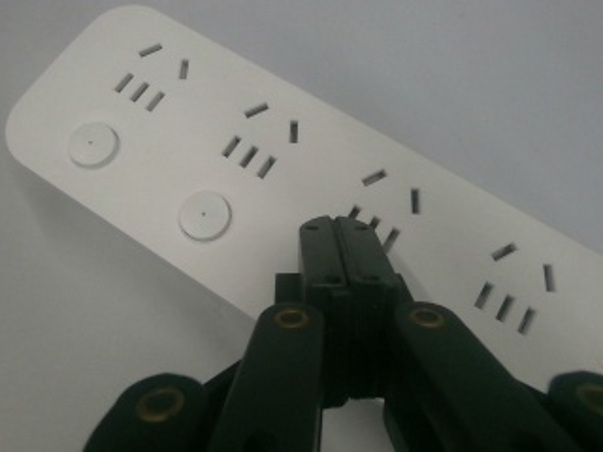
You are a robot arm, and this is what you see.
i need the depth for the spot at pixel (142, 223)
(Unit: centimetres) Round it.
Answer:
12 centimetres
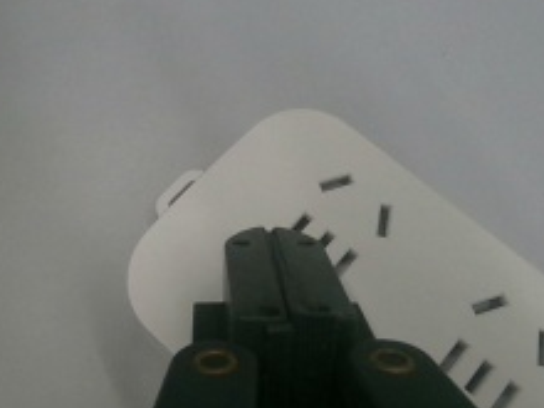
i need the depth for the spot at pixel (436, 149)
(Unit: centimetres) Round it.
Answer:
17 centimetres
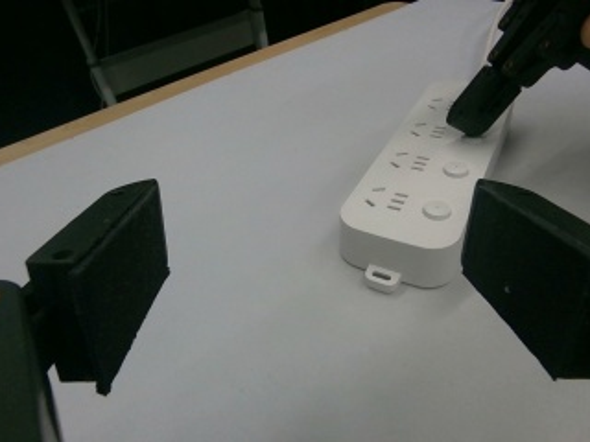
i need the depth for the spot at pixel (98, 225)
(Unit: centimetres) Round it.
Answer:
8 centimetres
